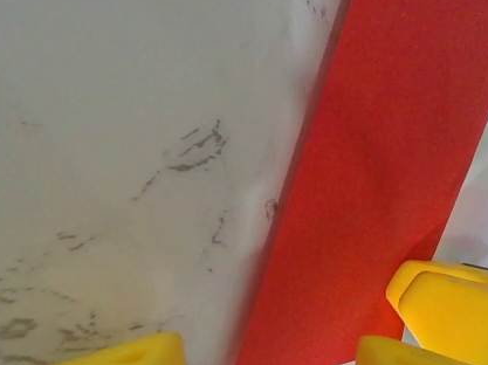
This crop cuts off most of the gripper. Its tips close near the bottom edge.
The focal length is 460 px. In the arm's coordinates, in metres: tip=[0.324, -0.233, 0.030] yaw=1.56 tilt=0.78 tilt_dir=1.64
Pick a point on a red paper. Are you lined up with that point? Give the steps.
Red paper: pixel (440, 6)
Spot straight below the gripper: (215, 316)
Offset right in the picture ~ 0.079 m
Offset up in the picture ~ 0.065 m
Picture right, in the arm's axes = (cos(yaw), sin(yaw)) = (cos(1.56), sin(1.56)) = (0.011, 1.000)
Picture up, in the arm's axes = (-sin(yaw), cos(yaw)) = (-1.000, 0.011)
Move = offset right * picture right + offset up * picture up = 0.079 * (0.011, 1.000) + 0.065 * (-1.000, 0.011) = (-0.064, 0.080) m
Target = tip + move = (0.324, -0.233) + (-0.064, 0.080) = (0.260, -0.153) m
Distance to move = sqrt((-0.064)**2 + 0.080**2) = 0.102 m
Lined up (within 0.02 m)? 0.102 >= 0.02, so no
